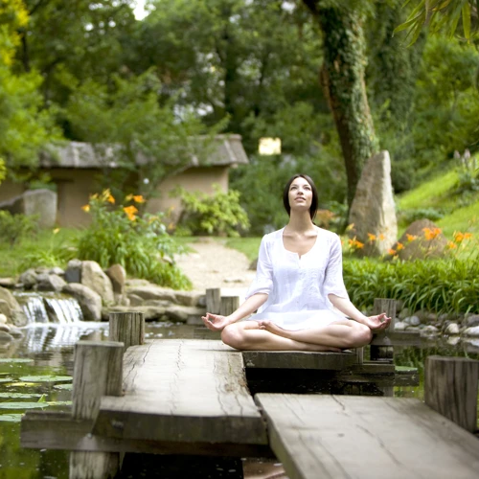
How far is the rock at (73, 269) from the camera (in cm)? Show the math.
Endpoints: (73, 259), (73, 282)
Real size ≈ 36.4 cm
Apparent size = 282 - 259 = 23 px
Focal length ≈ 860 px
Depth = focal length * real size / apparent size = 860 * 36.4 / 23 = 1361.0 cm
